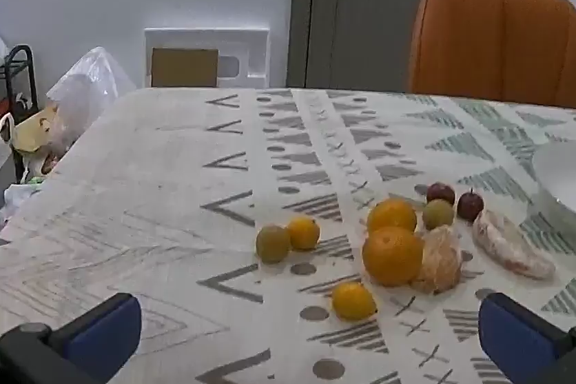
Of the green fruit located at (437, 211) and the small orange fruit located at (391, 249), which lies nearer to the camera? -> the small orange fruit
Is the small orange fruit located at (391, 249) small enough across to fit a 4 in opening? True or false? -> true
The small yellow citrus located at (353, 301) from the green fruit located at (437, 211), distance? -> 5.2 in
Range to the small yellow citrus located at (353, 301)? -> 12.4 in
